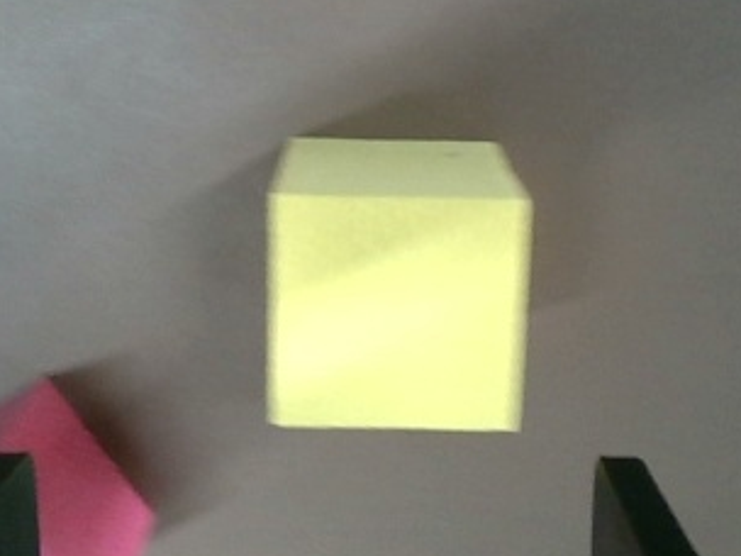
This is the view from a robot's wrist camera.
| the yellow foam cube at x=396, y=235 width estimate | 6.2 centimeters |
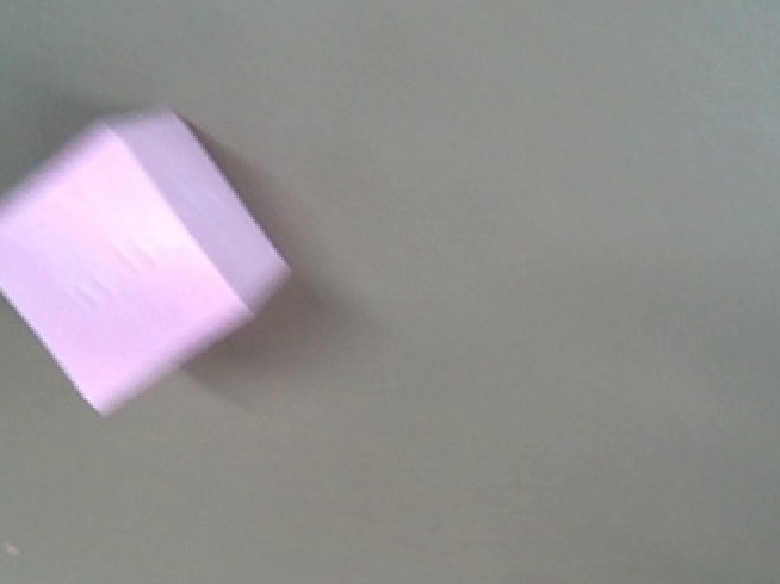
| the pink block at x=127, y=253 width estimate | 7.8 centimeters |
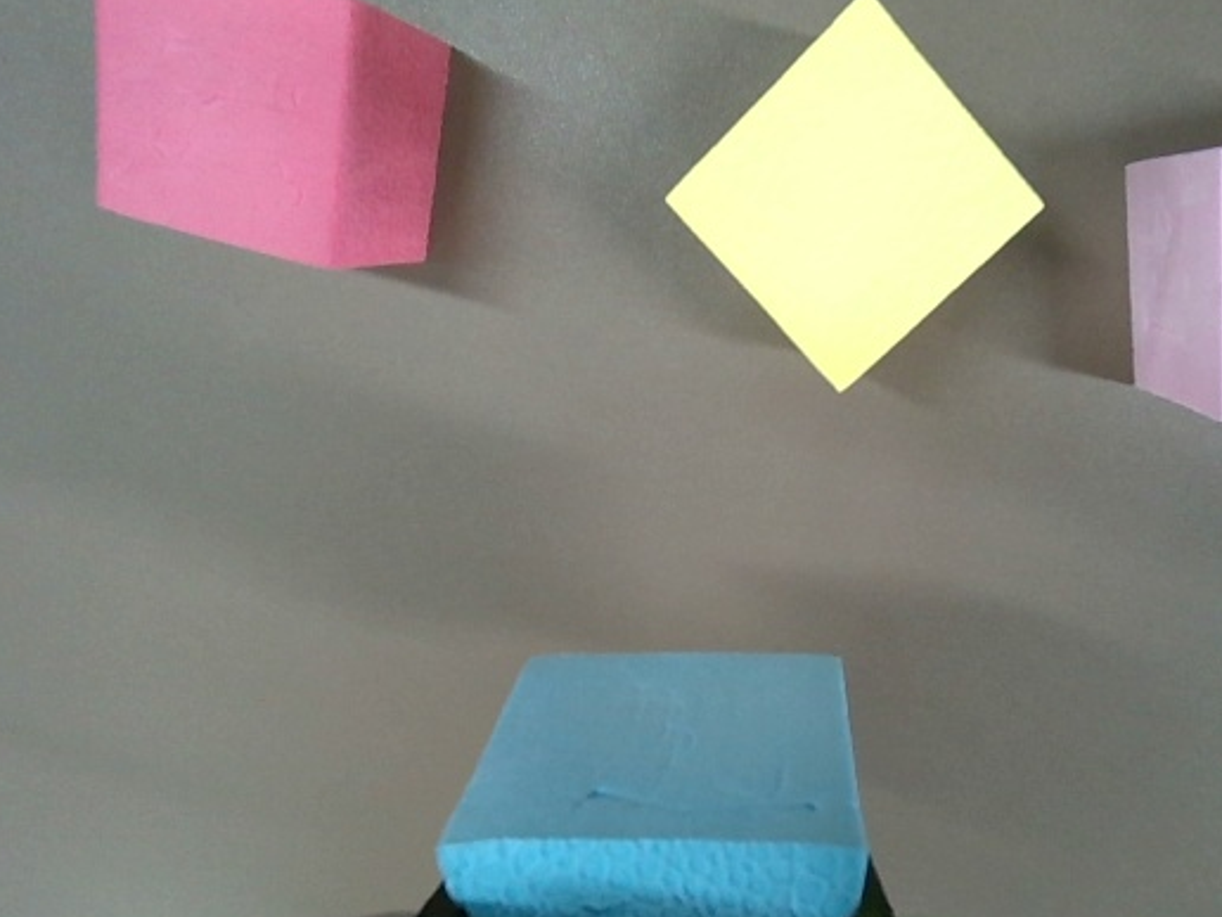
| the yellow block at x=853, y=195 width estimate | 6.0 centimeters |
